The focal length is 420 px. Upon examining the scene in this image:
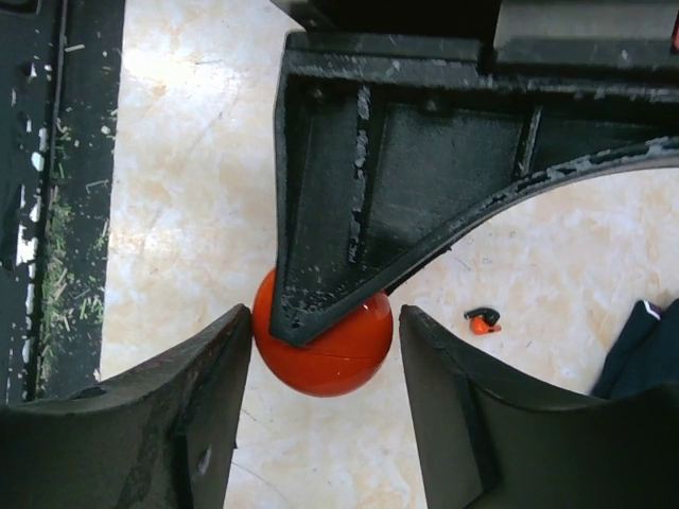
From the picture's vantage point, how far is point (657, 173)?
449 millimetres

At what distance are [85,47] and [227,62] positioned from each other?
9.8 centimetres

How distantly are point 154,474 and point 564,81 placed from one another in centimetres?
10.0

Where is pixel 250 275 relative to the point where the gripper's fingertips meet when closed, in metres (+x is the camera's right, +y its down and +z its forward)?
(-0.063, -0.007, 0.167)

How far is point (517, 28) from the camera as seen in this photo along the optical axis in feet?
0.26

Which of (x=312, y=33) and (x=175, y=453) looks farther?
(x=312, y=33)

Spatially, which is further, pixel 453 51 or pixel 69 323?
pixel 69 323

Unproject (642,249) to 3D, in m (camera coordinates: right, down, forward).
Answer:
(0.324, -0.009, 0.440)

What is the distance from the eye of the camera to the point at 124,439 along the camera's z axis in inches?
2.20

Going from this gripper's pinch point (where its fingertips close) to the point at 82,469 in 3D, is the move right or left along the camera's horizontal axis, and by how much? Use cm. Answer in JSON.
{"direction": "left", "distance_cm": 2.9}

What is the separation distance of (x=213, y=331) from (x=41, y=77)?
27.3 centimetres

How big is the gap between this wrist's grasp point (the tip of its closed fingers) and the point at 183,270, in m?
0.19

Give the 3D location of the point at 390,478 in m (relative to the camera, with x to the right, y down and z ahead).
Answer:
(0.043, 0.185, 0.345)

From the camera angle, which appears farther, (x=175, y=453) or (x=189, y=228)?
(x=189, y=228)

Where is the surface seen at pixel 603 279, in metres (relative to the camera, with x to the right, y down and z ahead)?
(0.270, 0.022, 0.422)

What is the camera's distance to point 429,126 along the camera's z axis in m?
0.10

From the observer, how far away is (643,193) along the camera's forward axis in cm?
44.2

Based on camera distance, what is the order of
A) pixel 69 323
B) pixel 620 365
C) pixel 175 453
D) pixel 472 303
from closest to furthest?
pixel 175 453 → pixel 69 323 → pixel 472 303 → pixel 620 365

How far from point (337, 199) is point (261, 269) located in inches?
8.38

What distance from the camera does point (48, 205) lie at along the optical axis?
282 millimetres

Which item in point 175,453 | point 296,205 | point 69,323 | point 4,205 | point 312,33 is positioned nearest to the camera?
point 175,453

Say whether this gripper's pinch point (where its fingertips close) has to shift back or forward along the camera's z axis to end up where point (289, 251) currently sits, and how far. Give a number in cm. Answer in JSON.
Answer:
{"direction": "back", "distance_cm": 2.5}

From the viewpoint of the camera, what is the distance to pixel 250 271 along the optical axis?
0.32 m

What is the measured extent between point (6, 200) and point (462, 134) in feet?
0.98

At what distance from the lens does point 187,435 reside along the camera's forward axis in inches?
3.14

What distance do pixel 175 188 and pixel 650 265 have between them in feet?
1.57

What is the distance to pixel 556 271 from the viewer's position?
1.324ft
